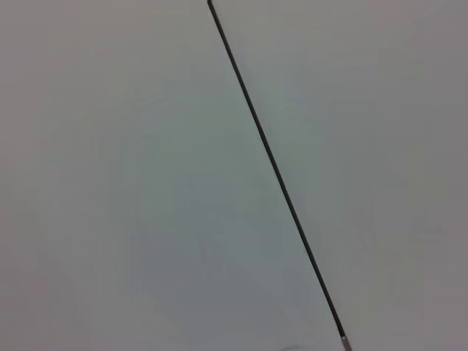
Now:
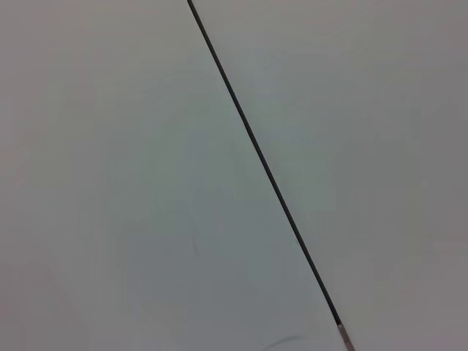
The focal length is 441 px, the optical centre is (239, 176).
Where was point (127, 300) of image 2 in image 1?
[133, 298]
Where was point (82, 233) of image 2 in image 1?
[92, 230]
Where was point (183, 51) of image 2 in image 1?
[201, 54]
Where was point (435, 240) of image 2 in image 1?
[444, 258]
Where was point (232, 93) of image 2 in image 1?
[248, 98]
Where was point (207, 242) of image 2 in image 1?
[215, 246]
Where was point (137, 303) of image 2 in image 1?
[142, 302]
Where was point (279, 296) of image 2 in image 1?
[284, 304]
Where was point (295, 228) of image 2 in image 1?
[304, 237]
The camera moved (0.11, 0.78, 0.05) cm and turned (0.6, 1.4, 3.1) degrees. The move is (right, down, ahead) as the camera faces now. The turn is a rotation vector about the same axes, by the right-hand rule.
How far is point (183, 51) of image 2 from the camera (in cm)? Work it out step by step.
In image 1: (201, 54)
Lens distortion: small
Corrected for the turn = (201, 54) rotated by (-0.6, -1.4, -3.1) degrees = (184, 61)
Parallax in y = 61 - 51 = 10 px
Pixels from centre = 61 - 176 = -115 px
Depth = (focal length · move down - pixels from centre · move ahead) / parallax = (441 · 0.78 - (-115) · 0.05) / 10 = (343.98 - (-5.75)) / 10 = 349.73 / 10 = 35.0 cm
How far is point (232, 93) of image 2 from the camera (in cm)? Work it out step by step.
In image 1: (248, 98)
Lens distortion: small
Corrected for the turn = (248, 98) rotated by (-0.6, -1.4, -3.1) degrees = (233, 103)
Parallax in y = 103 - 93 = 10 px
Pixels from centre = 103 - 176 = -73 px
Depth = (focal length · move down - pixels from centre · move ahead) / parallax = (441 · 0.78 - (-73) · 0.05) / 10 = (343.98 - (-3.65)) / 10 = 347.63 / 10 = 34.8 cm
